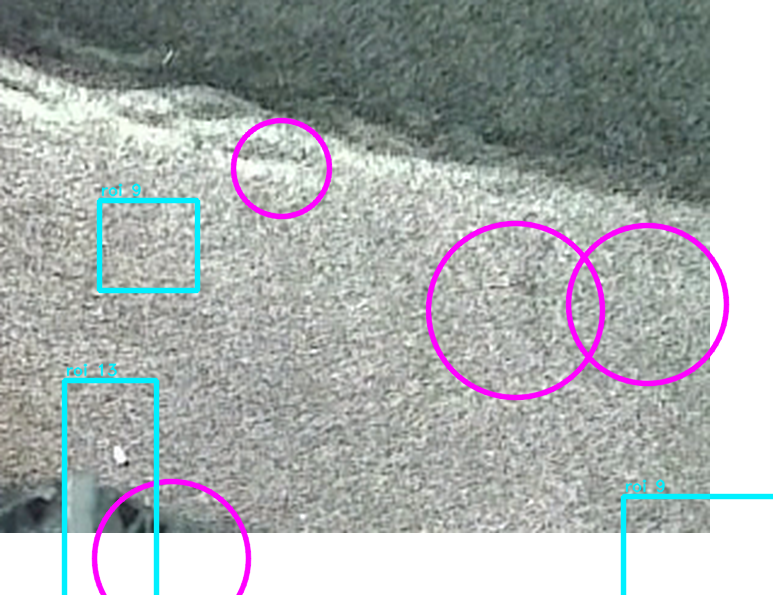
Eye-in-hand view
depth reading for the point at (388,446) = 0.212 metres.
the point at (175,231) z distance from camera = 0.200 metres.
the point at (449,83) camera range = 0.205 metres.
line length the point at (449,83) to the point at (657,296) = 0.056 metres.
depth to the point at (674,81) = 0.212 metres.
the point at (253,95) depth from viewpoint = 0.200 metres.
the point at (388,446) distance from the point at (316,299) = 0.032 metres.
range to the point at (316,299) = 0.206 metres.
